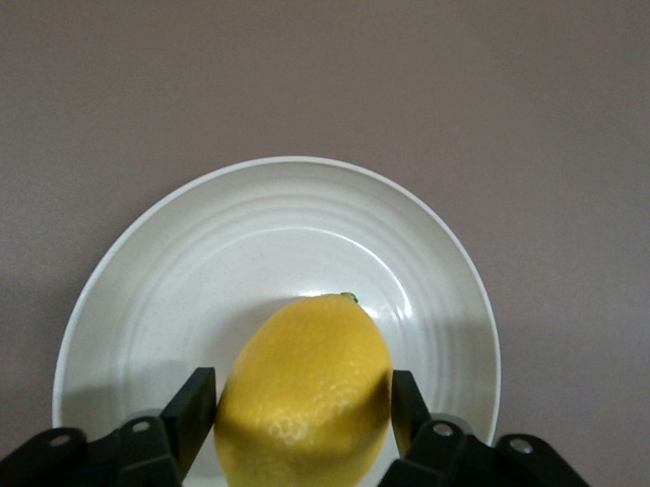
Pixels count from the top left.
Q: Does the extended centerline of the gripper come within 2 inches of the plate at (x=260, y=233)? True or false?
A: False
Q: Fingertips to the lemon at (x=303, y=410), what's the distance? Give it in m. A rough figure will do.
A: 0.04 metres
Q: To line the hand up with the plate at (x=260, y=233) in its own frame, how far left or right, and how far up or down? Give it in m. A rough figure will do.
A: 0.02 metres left, 0.07 metres up
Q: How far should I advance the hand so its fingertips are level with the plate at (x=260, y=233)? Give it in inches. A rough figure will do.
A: 1 inch
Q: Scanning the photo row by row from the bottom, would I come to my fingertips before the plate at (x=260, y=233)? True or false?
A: True
